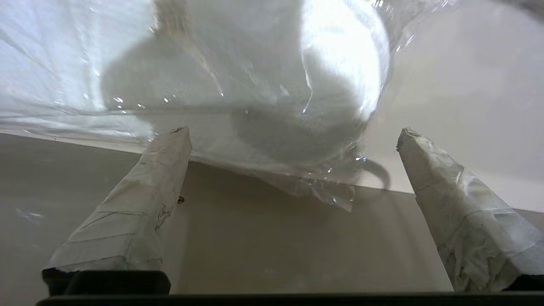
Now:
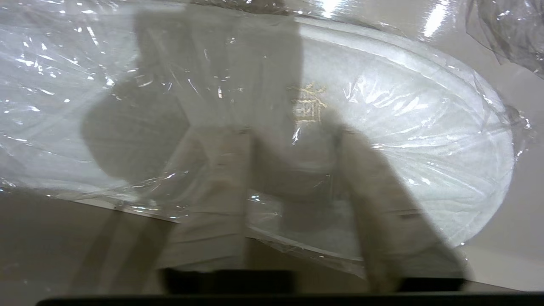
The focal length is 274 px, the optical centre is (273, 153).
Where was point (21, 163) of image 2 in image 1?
out of view
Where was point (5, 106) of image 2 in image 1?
out of view
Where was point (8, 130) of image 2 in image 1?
out of view
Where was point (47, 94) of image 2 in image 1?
out of view
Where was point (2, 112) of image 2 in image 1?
out of view
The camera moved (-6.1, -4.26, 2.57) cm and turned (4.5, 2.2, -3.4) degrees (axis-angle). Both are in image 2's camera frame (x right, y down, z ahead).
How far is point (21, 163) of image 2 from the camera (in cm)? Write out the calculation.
Same point in image 1: out of view, so can't triangulate
Estimated depth ≈ 16.5 cm
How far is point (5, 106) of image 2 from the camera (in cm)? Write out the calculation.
Same point in image 1: out of view, so can't triangulate
Estimated depth ≈ 16.0 cm
